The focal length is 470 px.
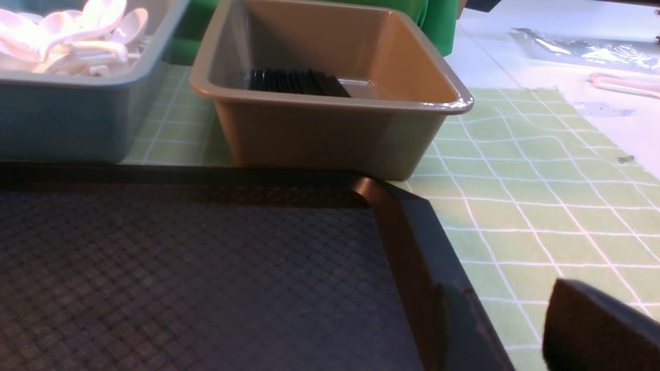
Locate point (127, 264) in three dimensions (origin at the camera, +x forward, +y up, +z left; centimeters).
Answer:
(30.6, -4.6, 13.7)

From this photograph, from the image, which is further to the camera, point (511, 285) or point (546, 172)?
point (546, 172)

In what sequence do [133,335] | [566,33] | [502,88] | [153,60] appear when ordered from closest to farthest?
[133,335] → [153,60] → [502,88] → [566,33]

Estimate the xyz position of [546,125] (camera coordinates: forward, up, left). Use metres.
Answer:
(0.548, 0.080, -0.242)

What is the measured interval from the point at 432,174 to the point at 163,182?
23.9 cm

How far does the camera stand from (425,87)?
0.430 meters

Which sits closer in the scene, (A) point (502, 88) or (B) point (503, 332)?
(B) point (503, 332)

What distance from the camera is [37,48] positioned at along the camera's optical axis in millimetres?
403

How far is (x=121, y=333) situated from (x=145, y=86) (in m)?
0.254

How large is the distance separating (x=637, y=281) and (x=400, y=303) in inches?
7.26

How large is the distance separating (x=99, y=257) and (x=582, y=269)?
34.0cm

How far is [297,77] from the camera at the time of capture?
0.556 m

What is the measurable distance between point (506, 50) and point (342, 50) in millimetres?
353

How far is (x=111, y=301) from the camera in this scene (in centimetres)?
28.0

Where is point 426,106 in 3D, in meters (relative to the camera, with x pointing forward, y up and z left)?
(0.350, 0.066, -0.065)

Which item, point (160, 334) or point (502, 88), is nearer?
point (160, 334)

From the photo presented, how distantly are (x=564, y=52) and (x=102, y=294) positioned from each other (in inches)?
30.78

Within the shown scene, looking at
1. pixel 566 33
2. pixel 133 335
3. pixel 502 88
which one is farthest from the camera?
pixel 566 33

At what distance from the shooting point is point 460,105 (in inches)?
14.19

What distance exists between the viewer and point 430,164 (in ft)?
1.497

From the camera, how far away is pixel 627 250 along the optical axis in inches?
14.58

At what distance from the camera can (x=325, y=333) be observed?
275 mm

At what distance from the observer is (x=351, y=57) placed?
57.1 centimetres
